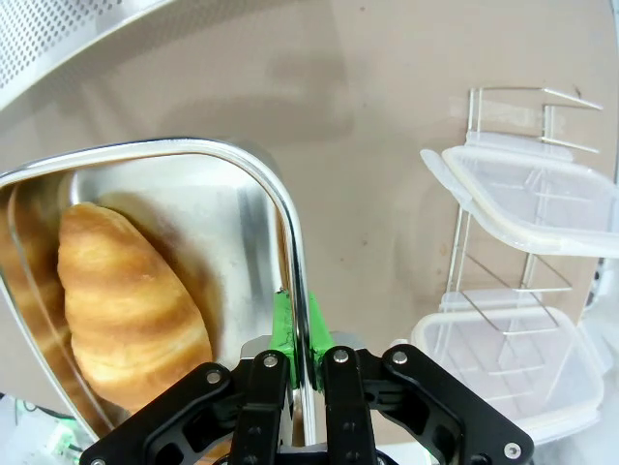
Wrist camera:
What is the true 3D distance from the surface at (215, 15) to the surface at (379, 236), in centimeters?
24.9 cm
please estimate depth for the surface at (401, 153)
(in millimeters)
295 mm
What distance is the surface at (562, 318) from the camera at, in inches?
13.9 in
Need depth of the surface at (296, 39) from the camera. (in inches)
10.4 in
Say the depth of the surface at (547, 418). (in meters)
0.212 m
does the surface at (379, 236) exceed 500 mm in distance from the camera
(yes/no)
no
